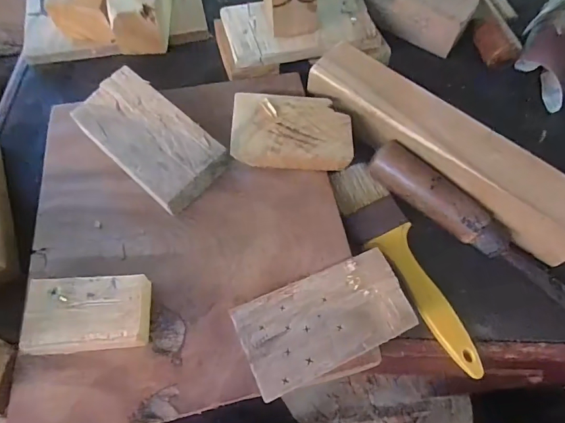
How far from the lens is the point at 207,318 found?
274 millimetres

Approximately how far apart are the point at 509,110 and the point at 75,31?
1.406 ft

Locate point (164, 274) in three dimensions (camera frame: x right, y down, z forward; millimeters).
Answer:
(-83, 44, 286)

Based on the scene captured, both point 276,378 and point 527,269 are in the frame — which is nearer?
point 276,378

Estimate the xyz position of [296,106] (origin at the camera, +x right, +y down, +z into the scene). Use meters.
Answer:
(0.011, -0.086, 0.330)

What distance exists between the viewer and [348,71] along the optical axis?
1.110ft

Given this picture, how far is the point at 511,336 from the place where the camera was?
0.966 ft

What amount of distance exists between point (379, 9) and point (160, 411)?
1.308 ft

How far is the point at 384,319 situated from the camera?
267mm

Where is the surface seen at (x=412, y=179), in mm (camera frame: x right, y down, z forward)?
(101, -25, 313)

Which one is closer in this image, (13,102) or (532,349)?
(532,349)

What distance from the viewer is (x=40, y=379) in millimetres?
252

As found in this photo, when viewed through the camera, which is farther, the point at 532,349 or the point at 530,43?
the point at 530,43

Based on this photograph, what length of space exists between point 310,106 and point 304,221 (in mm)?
98

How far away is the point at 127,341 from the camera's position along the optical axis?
24.4cm

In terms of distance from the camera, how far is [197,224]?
0.301 meters

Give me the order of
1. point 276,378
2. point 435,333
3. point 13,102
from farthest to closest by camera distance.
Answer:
point 13,102 → point 435,333 → point 276,378

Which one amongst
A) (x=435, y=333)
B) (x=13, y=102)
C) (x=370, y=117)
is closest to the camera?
(x=435, y=333)

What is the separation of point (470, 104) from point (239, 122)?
0.254 m

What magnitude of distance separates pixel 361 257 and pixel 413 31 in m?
0.252

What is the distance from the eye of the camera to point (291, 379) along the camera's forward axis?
0.818ft

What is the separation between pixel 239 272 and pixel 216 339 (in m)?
0.047

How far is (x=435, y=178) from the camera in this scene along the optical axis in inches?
12.21
